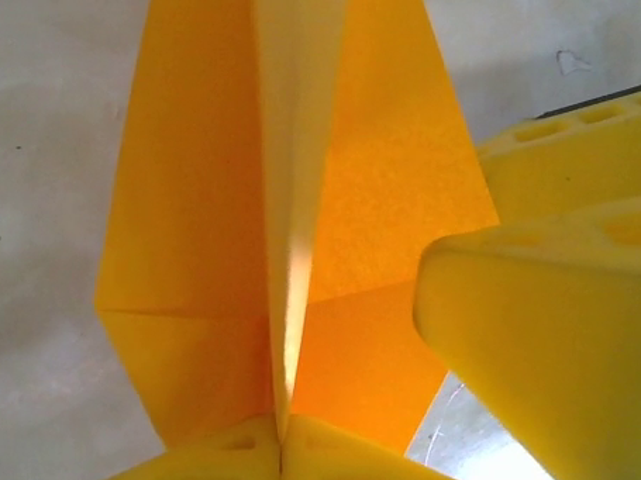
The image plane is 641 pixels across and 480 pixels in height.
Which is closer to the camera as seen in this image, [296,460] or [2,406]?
[296,460]

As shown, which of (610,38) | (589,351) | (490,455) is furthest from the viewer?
(490,455)

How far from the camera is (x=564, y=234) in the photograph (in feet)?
0.238

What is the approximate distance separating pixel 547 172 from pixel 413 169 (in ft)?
0.111

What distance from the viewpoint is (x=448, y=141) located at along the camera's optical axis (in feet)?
0.321

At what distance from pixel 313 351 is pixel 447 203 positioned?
35mm

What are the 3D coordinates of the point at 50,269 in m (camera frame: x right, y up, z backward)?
(-0.054, -0.006, -0.107)

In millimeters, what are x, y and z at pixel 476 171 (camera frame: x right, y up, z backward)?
(28, 12, -101)

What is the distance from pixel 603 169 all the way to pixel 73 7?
0.347 ft

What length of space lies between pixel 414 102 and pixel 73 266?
7.3 centimetres

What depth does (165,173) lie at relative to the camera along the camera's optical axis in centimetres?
8.9

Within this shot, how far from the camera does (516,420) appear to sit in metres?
0.073

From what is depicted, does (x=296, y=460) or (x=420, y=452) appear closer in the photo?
(x=296, y=460)

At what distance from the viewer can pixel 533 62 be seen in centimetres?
16.3

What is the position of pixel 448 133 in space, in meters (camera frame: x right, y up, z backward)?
(0.022, 0.018, -0.098)

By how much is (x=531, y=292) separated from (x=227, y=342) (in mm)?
49

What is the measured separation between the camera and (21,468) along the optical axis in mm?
113

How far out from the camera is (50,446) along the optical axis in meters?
0.115

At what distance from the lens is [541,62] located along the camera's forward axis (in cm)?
16.5

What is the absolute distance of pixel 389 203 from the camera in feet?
0.316

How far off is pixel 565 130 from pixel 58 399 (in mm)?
120

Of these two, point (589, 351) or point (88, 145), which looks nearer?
point (589, 351)

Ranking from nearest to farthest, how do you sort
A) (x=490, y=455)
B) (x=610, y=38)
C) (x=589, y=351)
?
(x=589, y=351) < (x=610, y=38) < (x=490, y=455)
